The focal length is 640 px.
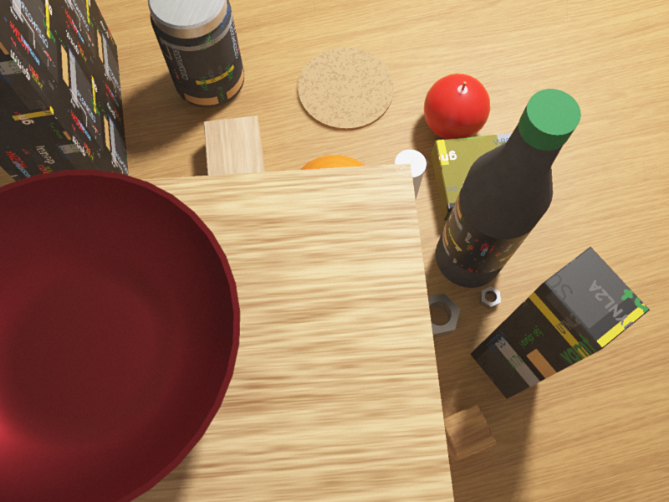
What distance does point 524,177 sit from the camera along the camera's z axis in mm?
394

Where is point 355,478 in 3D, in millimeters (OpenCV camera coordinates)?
(10, 106, 296)

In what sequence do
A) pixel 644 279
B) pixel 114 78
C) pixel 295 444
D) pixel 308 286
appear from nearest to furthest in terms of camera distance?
pixel 295 444 < pixel 308 286 < pixel 644 279 < pixel 114 78

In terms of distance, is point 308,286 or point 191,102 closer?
point 308,286

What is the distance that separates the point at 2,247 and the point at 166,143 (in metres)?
0.308

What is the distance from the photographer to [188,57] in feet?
1.783

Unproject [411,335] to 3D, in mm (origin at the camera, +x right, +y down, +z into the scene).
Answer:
(39, 43, 321)

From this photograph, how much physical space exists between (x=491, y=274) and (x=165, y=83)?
367mm

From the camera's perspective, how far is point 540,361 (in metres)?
0.420

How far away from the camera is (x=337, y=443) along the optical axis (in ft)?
0.991

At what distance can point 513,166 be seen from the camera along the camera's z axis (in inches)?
15.41

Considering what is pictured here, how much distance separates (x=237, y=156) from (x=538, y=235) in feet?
0.920

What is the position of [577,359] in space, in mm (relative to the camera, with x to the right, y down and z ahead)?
(142, 63, 372)

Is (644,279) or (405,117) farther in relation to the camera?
(405,117)

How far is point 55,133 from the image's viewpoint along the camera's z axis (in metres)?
0.430

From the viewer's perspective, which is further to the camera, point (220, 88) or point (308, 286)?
point (220, 88)

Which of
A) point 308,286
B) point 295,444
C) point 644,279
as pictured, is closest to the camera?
point 295,444

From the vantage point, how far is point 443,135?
0.585 meters

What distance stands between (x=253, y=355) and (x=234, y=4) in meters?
0.472

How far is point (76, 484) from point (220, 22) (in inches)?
15.21

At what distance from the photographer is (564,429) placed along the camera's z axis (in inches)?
20.32

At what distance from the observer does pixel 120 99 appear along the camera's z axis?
619mm
